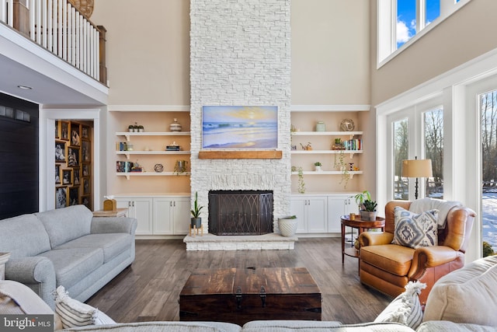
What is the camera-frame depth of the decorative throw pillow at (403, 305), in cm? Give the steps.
Edges: (419, 281), (412, 328)
Actual size across the view ≈ 17.4 cm
Size in the image = sqrt((419 - 412)^2 + (328 - 281)^2) = 48 px
Focal length ≈ 290 px
Distance from the camera = focal length * actual size / size in the image = 290 * 17.4 / 48 = 105.1 cm
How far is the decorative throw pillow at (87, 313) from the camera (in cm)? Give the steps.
Edges: (57, 287), (115, 324)
Actual size across the view ≈ 25.1 cm
Size in the image = sqrt((115 - 57)^2 + (324 - 287)^2) = 69 px
Distance from the camera = focal length * actual size / size in the image = 290 * 25.1 / 69 = 105.5 cm
